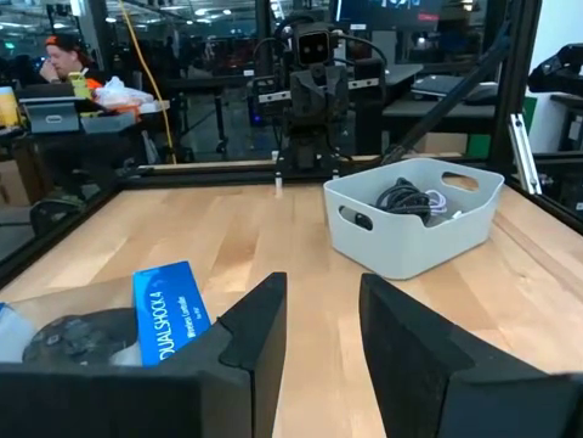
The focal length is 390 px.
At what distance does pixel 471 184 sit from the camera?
0.59m

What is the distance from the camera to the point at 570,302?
14.62 inches

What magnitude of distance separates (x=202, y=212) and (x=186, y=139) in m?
2.99

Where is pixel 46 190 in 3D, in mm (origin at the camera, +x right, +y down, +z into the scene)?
(-1984, -231, 3144)

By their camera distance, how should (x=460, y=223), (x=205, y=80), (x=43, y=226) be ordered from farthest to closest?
(x=205, y=80)
(x=43, y=226)
(x=460, y=223)

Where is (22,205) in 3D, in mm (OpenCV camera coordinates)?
(-2102, -109, 3024)

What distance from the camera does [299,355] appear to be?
1.054 ft

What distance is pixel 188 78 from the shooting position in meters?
3.28

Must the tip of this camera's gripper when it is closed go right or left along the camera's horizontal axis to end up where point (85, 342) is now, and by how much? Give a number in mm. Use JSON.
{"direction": "left", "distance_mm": 143}

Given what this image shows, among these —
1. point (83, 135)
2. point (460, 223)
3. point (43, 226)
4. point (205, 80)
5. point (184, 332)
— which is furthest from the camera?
point (205, 80)

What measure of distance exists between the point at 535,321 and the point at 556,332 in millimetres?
18

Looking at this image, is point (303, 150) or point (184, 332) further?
point (303, 150)

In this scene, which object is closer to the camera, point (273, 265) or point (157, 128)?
point (273, 265)

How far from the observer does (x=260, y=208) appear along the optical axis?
2.081 feet

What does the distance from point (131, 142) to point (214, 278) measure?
1.88 meters

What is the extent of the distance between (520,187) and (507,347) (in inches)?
16.85

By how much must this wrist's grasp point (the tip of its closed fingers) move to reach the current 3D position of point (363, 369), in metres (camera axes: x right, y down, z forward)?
(0.048, 0.098, 0.200)

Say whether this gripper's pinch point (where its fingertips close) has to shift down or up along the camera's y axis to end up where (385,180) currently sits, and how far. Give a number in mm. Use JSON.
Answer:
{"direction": "up", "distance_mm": 72}

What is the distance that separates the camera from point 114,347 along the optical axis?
0.812 feet

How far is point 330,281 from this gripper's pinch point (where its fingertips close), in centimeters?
31.6

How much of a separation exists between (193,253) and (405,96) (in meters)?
0.87

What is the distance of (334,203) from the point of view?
1.518 ft

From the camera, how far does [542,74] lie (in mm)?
727

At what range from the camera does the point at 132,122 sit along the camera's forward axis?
203.3 centimetres

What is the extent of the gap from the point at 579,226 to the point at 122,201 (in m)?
0.71

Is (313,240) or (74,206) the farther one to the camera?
(74,206)

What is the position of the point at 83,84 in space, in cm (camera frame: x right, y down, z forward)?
(-111.7, -71.9, 208.6)
